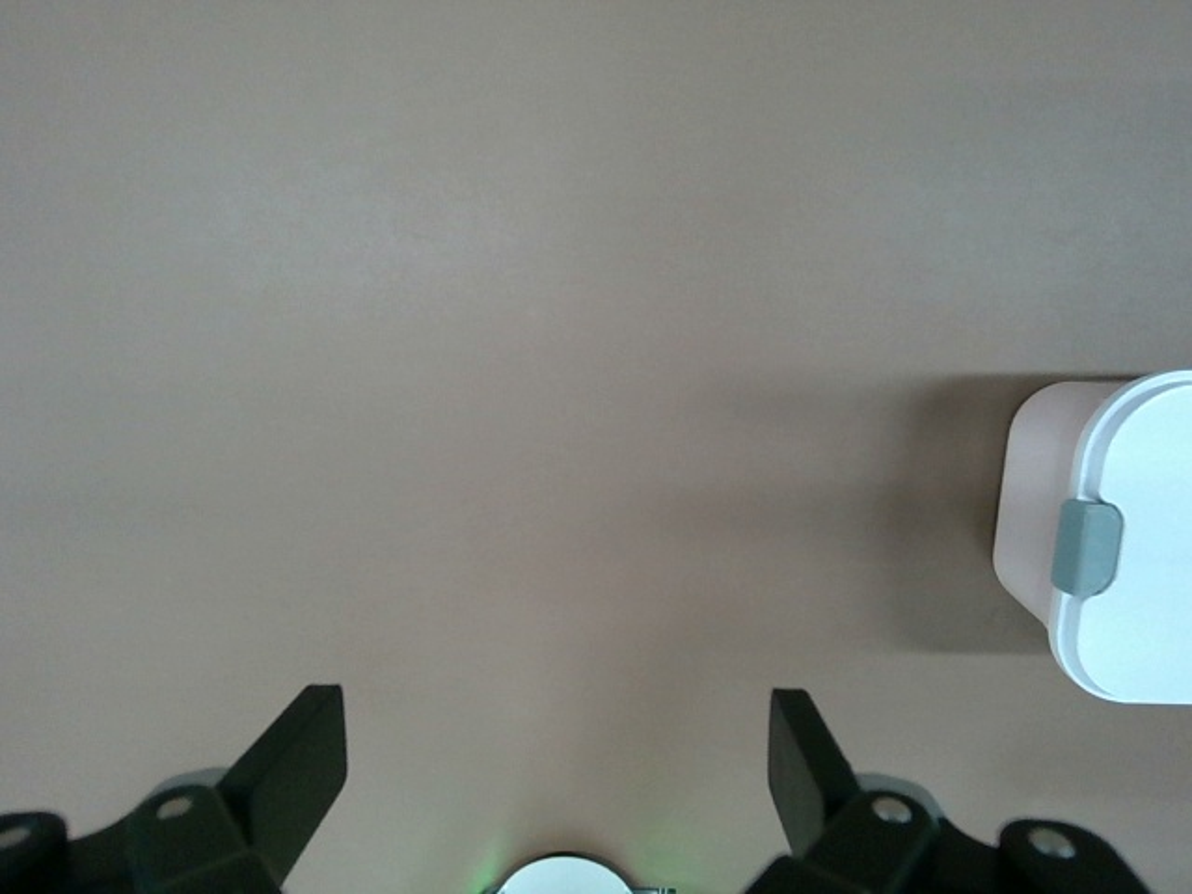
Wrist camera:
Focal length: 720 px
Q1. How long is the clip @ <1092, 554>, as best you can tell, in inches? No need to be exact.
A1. 3 inches

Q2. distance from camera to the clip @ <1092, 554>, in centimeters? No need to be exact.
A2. 48 centimeters

